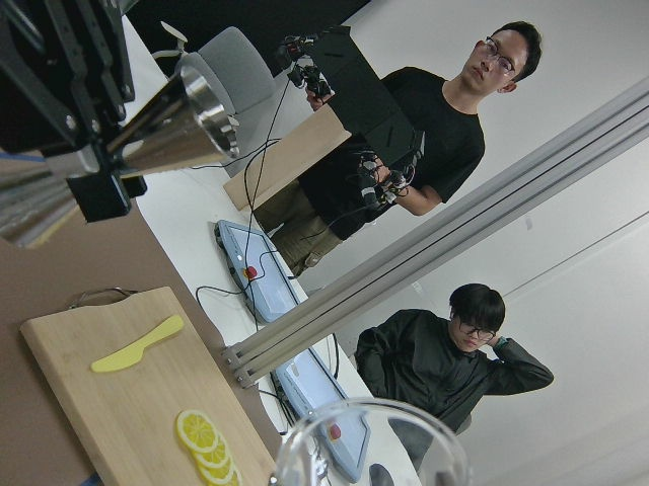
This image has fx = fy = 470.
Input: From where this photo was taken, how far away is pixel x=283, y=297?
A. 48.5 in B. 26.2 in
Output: A
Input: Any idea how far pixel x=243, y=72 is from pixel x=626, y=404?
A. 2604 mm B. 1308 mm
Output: A
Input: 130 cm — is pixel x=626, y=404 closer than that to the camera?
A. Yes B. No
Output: B
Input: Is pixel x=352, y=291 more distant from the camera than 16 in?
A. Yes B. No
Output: A
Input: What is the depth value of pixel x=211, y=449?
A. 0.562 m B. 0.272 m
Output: A
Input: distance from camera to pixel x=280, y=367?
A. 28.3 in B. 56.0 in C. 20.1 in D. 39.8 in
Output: D
